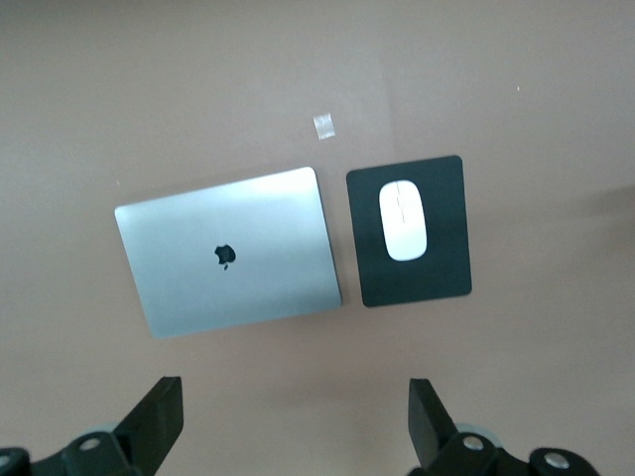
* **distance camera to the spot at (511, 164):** 21 inches
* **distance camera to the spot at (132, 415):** 5 inches
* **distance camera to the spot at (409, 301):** 23 inches
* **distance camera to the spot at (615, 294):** 22 inches
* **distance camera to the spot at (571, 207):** 21 inches
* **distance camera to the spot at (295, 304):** 23 inches
